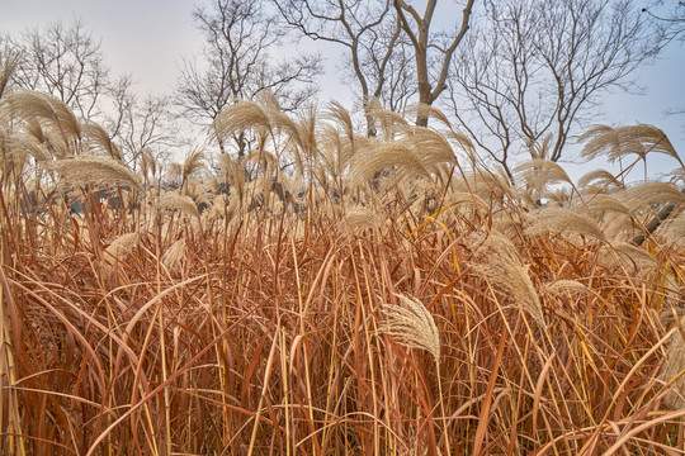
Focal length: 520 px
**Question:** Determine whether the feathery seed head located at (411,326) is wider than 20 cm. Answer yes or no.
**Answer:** No.

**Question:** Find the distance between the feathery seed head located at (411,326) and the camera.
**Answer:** About 1.542 m.

